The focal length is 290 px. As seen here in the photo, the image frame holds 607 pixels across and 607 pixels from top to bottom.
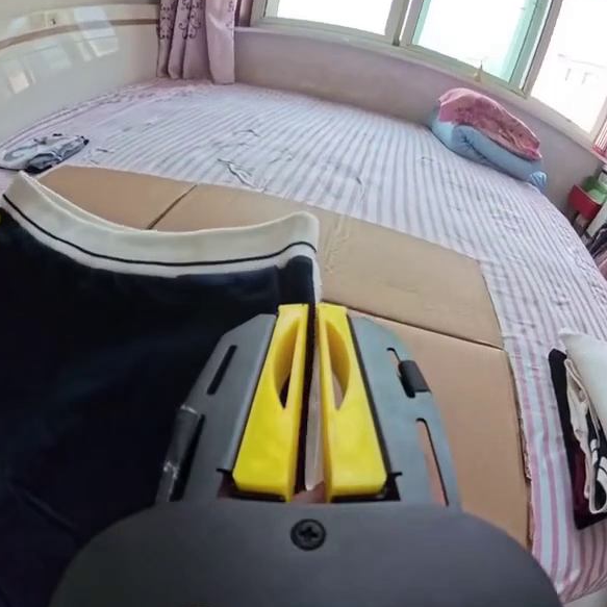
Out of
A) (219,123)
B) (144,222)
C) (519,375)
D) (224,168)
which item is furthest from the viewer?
(219,123)

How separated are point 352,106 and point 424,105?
44.6 centimetres

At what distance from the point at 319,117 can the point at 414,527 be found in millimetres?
1519

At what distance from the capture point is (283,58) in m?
1.48

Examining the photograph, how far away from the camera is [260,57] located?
4.890 feet

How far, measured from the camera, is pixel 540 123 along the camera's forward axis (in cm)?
127.5

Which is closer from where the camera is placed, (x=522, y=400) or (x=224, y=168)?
(x=522, y=400)

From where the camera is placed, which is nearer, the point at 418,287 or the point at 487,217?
the point at 418,287

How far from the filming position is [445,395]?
348 mm

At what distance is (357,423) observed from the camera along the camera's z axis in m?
0.07

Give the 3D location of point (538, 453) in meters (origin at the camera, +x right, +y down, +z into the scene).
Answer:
(0.352, 0.222, 0.315)

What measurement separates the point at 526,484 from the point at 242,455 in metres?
0.41

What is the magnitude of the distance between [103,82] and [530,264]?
2124 millimetres

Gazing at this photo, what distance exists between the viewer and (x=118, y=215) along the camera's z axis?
49.5 centimetres

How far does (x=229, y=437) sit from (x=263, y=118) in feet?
4.36

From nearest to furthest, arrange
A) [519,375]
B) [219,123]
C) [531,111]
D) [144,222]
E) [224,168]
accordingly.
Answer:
[519,375]
[144,222]
[224,168]
[219,123]
[531,111]

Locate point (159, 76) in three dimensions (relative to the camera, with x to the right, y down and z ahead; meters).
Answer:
(-0.970, -1.521, 1.488)

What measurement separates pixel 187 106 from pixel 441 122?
1.27m

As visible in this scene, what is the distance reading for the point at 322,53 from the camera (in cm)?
142.4

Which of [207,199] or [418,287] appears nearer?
[418,287]

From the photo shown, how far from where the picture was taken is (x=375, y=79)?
4.780 ft

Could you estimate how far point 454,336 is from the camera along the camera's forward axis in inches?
16.62

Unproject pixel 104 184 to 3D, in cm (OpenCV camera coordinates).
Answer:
(-47.2, -28.3, 57.2)
